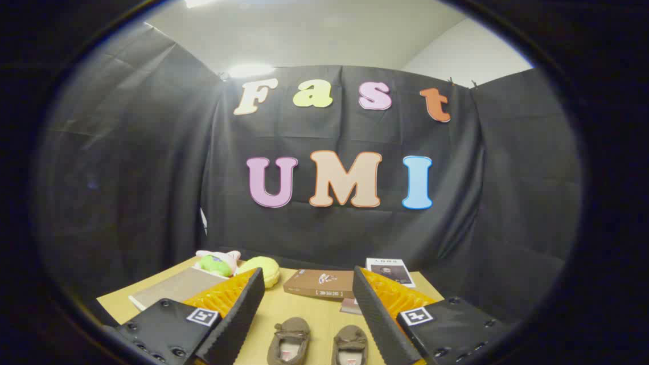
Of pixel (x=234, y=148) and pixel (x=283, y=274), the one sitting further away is pixel (x=234, y=148).
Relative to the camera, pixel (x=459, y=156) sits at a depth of 870 mm.
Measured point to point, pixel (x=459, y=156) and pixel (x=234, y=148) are 1309 mm apart.
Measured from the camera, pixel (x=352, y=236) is 916 mm away.
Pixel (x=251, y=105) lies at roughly 993 mm from the camera.
